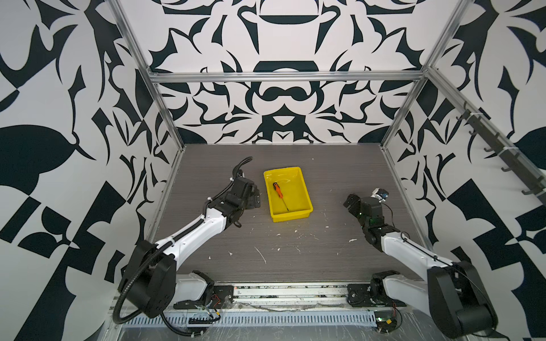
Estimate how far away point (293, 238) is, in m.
0.90
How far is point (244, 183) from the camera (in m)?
0.66
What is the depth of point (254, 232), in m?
0.91
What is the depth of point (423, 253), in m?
0.51
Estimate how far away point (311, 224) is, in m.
0.93
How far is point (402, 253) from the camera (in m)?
0.55
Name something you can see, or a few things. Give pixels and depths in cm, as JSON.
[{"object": "orange handled screwdriver", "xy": [275, 185], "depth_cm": 103.0}, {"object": "yellow plastic bin", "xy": [288, 198], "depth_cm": 101.9}]
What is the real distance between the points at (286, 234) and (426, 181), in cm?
66.0
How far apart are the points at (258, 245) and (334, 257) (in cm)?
30.3
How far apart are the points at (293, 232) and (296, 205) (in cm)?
12.8
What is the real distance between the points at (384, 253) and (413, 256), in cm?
10.8
